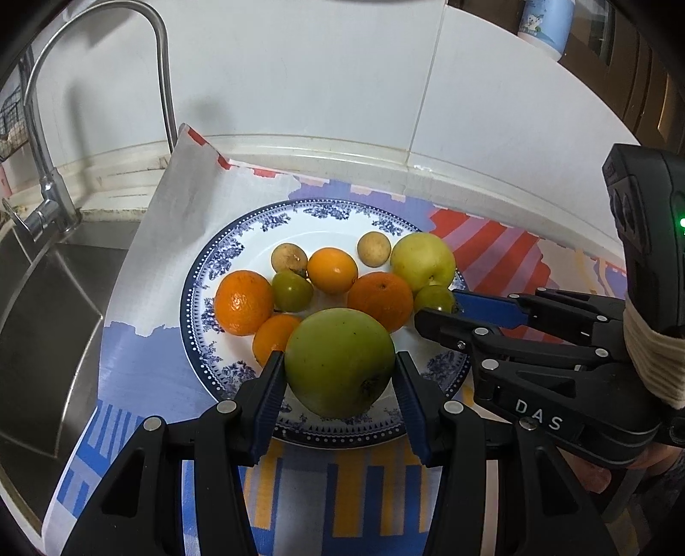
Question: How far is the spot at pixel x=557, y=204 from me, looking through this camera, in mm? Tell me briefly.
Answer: The spot at pixel x=557, y=204 is at a depth of 265 mm.

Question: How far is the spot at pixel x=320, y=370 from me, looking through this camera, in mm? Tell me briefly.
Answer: The spot at pixel x=320, y=370 is at a depth of 93 mm.

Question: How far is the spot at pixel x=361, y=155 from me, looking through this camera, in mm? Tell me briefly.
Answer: The spot at pixel x=361, y=155 is at a depth of 262 mm.

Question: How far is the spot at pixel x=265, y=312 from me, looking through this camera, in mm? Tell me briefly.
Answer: The spot at pixel x=265, y=312 is at a depth of 149 mm.

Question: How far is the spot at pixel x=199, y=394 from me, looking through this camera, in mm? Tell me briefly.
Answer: The spot at pixel x=199, y=394 is at a depth of 133 mm.

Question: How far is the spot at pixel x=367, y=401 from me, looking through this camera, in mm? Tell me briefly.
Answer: The spot at pixel x=367, y=401 is at a depth of 101 mm.

